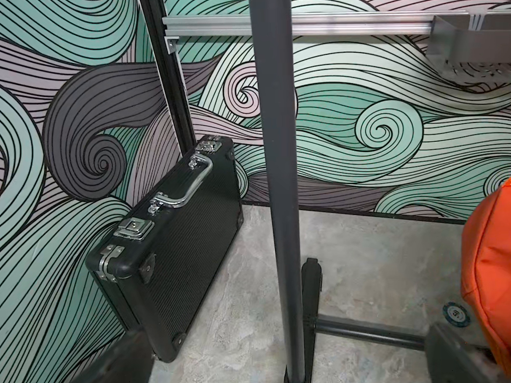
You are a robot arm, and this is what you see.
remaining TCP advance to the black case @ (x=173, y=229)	240 mm
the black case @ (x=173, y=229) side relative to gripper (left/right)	left
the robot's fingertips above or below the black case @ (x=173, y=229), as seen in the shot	below
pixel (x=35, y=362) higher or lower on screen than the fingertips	lower
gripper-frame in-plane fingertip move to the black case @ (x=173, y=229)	left 151 mm, down 144 mm
